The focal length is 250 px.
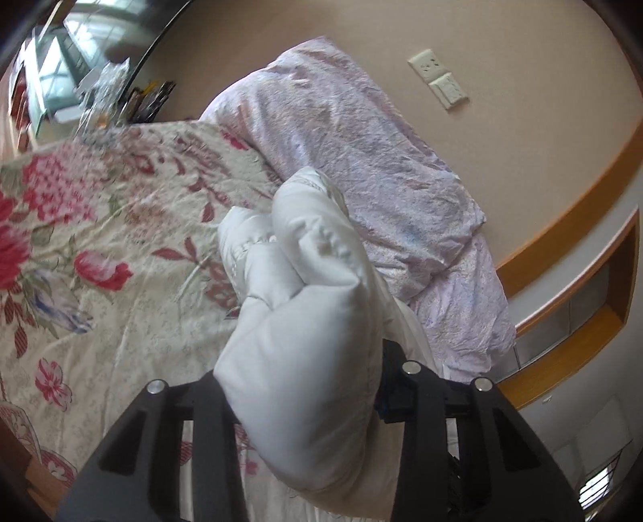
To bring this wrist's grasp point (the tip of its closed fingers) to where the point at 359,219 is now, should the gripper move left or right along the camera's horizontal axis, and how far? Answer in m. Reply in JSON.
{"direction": "right", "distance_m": 0.076}

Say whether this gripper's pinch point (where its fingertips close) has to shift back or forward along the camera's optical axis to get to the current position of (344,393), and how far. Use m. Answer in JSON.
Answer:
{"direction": "back", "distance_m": 0.057}

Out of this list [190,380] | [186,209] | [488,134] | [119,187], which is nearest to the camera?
[190,380]

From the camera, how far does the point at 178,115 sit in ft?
1.942

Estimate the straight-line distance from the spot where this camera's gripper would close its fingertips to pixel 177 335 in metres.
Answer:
0.107

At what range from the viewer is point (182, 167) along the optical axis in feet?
0.815

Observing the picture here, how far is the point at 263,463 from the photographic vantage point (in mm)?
106

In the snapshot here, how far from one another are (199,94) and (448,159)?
2.478 feet

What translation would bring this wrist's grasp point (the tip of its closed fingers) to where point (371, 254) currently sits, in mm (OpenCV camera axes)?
(106, -52, 371)

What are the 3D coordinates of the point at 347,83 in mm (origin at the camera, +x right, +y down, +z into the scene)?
(60, -401, 446)

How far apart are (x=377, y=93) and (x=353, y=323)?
1.876ft

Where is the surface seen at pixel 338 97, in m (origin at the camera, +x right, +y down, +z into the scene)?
(0.038, -0.339, 0.426)

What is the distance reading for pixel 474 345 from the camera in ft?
1.967

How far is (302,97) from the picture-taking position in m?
0.418

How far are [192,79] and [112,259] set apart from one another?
2.410 ft

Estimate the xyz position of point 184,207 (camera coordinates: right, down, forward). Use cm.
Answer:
(-14.0, -5.7, 22.5)

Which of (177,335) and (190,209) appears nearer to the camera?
(177,335)

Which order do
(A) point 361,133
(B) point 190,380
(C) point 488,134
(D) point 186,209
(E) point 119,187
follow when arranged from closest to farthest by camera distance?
(B) point 190,380 < (E) point 119,187 < (D) point 186,209 < (A) point 361,133 < (C) point 488,134

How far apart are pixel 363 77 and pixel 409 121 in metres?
0.173

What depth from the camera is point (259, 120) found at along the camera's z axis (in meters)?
0.400

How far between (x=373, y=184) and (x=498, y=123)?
46.5cm

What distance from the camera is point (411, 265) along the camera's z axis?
0.517 m

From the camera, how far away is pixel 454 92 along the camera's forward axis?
470 mm

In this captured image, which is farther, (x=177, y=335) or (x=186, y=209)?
(x=186, y=209)

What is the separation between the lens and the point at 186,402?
6.9cm

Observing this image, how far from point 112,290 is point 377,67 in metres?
0.701
